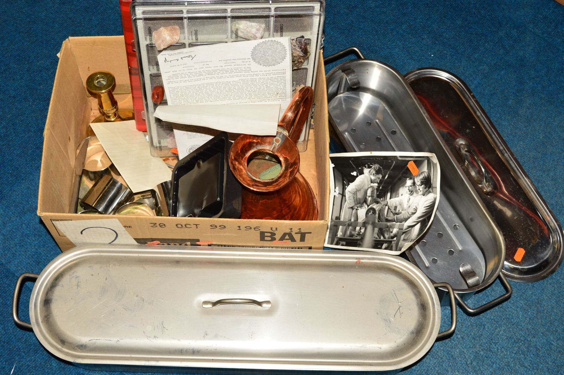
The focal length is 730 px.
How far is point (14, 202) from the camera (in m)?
1.242
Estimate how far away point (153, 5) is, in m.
1.024
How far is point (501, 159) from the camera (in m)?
1.322
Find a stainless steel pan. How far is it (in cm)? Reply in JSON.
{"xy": [233, 309], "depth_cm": 107.3}
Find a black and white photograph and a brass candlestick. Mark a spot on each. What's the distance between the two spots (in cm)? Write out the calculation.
Black and white photograph: at (381, 199), depth ≈ 114.2 cm
Brass candlestick: at (107, 98), depth ≈ 119.6 cm
Offset across the image ≈ 47.2 cm
Depth offset = 119.6 - 114.2 = 5.4 cm
Total distance = √(offset across the image² + depth offset²) = √(47.2² + 5.4²) = 47.5 cm
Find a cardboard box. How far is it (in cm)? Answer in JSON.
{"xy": [161, 227], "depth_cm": 106.3}
